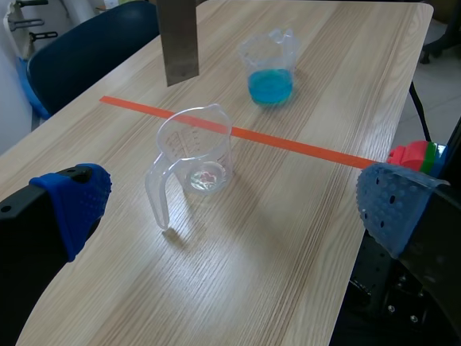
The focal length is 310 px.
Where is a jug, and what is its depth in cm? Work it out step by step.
Location: (193, 138)
Opposite edges: (161, 127), (209, 193)
Apparent span = √((209 - 161)² + (193 - 127)²) = 82 px
True span ≈ 10.6 cm
Depth = focal length × true span / apparent span = 310 × 10.6 / 82 = 40.1 cm
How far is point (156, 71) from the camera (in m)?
0.687
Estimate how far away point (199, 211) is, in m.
0.399
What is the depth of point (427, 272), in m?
0.083
